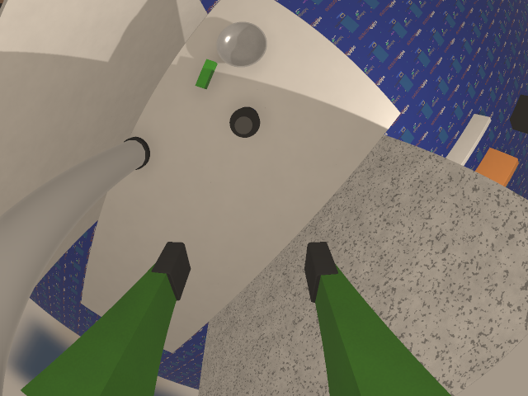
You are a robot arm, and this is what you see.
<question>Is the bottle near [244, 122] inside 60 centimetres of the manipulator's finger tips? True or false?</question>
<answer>true</answer>
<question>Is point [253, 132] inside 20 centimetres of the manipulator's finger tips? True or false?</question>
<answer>false</answer>
